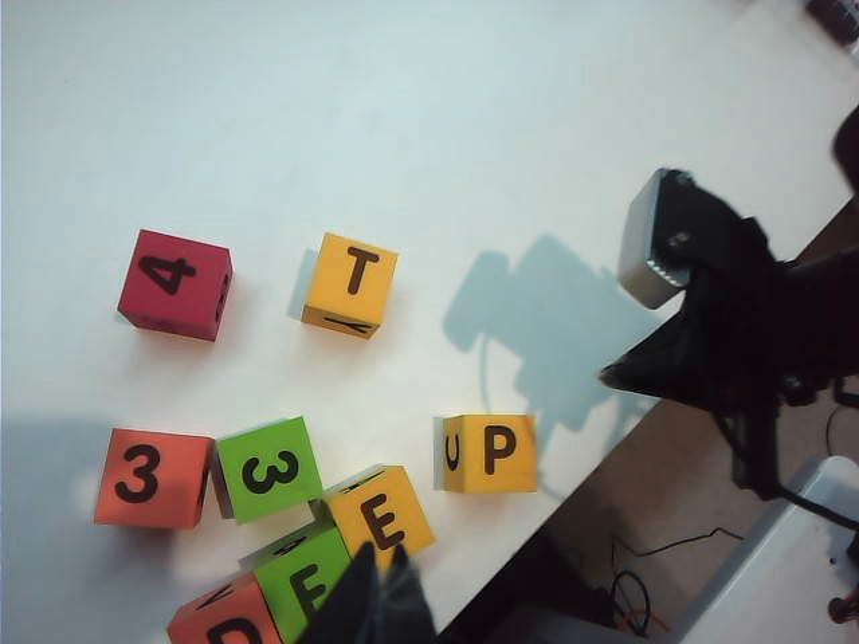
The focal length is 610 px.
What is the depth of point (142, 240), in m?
0.361
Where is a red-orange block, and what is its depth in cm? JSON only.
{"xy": [152, 480], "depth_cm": 33.8}
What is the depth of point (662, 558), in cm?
124.6
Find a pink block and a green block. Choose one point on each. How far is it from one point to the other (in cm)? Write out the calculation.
Pink block: pixel (175, 283), depth: about 36.1 cm
Green block: pixel (270, 470), depth: about 35.5 cm
Difference in the image plane: about 12.3 cm
Depth difference = 36.1 - 35.5 = 0.6 cm
Total distance = sqrt(difference in the image plane^2 + depth difference^2) = sqrt(12.3^2 + 0.6^2) = 12.3 cm
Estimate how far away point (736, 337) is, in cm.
29.2
